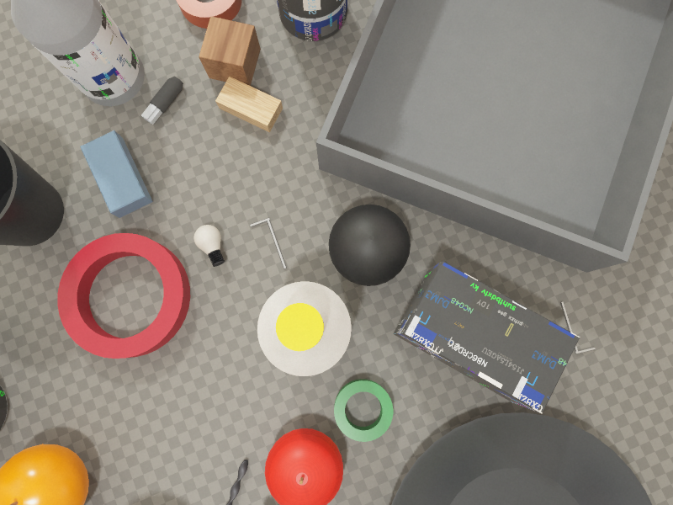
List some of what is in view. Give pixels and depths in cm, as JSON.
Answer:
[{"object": "plug", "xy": [162, 99], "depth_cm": 50.9}, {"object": "block", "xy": [230, 50], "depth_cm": 48.7}, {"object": "bulb", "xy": [209, 243], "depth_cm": 48.0}, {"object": "bottle", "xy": [304, 328], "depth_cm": 33.6}]

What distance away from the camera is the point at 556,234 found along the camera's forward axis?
0.429 metres

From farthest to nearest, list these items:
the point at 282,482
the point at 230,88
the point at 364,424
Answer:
the point at 230,88 > the point at 364,424 > the point at 282,482

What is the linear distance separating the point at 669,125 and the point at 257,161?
35.6cm

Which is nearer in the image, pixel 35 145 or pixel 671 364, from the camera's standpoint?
pixel 671 364

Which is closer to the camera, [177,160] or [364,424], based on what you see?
[364,424]

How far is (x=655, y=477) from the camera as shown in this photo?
0.467m

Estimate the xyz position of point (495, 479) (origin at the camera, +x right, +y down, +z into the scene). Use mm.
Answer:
(137, 195, 464)

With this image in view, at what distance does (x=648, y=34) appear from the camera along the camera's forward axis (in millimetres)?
529

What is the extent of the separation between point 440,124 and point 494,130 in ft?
0.169

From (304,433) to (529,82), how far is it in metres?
0.387

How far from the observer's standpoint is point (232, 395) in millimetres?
479

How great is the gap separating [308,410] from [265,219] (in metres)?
0.177

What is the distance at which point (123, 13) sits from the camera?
0.538 metres

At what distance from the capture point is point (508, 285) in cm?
49.4

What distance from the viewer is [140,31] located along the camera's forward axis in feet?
1.754

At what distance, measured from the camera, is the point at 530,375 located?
1.351ft

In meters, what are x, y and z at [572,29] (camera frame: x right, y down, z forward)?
(0.232, -0.220, 0.530)
